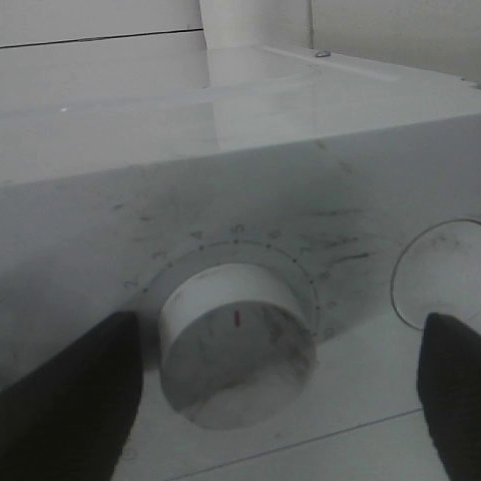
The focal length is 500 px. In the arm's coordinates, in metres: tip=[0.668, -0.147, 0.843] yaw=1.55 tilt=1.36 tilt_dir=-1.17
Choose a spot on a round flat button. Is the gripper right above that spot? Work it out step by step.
Round flat button: at (447, 276)
Going straight down, the gripper lands at: (278, 351)
Error right in the image ≈ -0.014 m (measured in the arm's xy plane; from this camera angle, the point appears right of the landing spot)
Error up in the image ≈ -0.003 m
Image right, in the arm's axes = (cos(yaw), sin(yaw)) = (cos(1.55), sin(1.55)) = (0.021, 1.000)
Image up, in the arm's axes = (-sin(yaw), cos(yaw)) = (-1.000, 0.021)
Move = error right · image right + error up · image up = -0.014 · (0.021, 1.000) + (-0.003) · (-1.000, 0.021) = (0.003, -0.014) m
Target = tip + move = (0.668, -0.147) + (0.003, -0.014) = (0.671, -0.161) m
Length of the move = √(0.003² + (-0.014)²) = 0.014 m
Lined up (within 0.02 m)? 0.014 < 0.02, so yes
